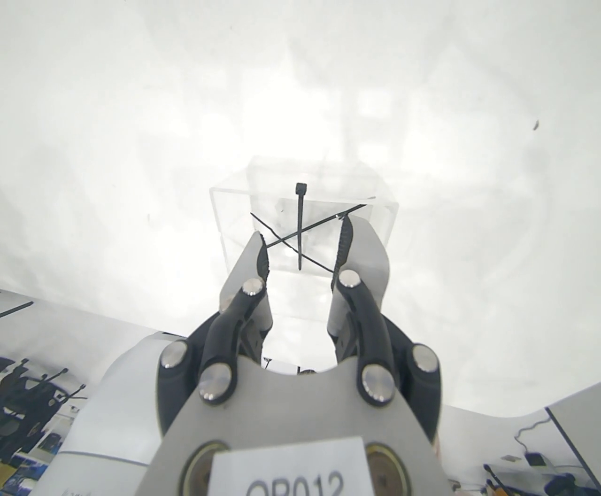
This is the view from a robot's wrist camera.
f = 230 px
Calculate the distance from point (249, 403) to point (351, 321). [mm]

They're about 37 mm apart.

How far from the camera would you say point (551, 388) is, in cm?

It's 21 cm away.

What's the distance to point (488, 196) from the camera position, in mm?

Its depth is about 123 mm.

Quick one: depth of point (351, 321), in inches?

Depth: 3 in.

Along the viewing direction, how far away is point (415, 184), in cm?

13 cm.

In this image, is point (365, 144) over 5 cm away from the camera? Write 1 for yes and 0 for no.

1

